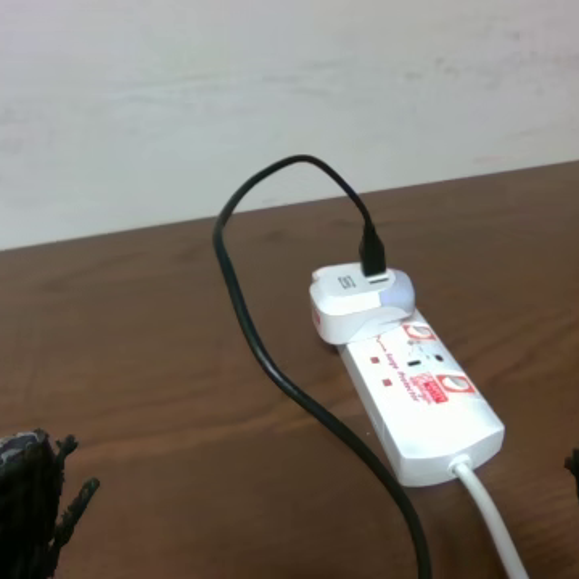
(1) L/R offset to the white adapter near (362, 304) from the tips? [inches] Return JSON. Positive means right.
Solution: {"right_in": 1.3}
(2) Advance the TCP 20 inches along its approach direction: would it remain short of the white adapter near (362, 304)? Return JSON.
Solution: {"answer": false}
